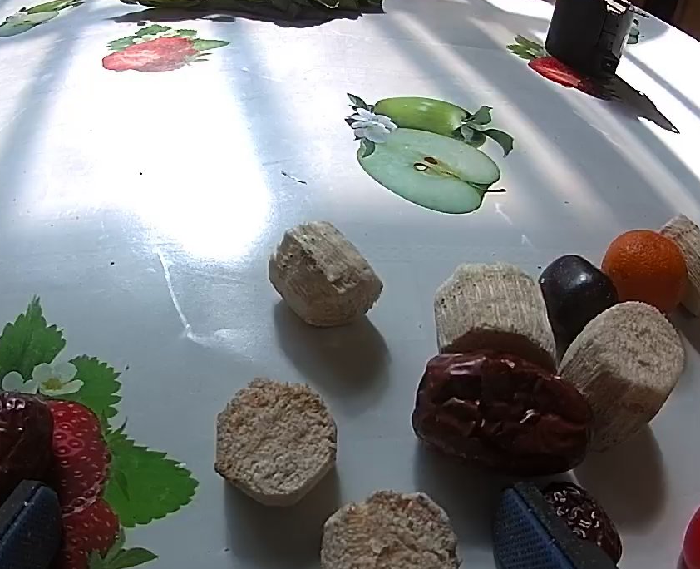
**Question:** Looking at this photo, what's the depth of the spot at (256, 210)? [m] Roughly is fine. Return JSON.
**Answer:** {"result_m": 0.17}

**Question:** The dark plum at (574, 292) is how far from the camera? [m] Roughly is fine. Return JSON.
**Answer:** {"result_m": 0.14}

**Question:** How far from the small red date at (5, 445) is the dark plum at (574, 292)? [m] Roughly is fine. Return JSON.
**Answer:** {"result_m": 0.15}

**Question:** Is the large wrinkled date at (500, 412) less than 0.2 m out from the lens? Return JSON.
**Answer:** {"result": true}

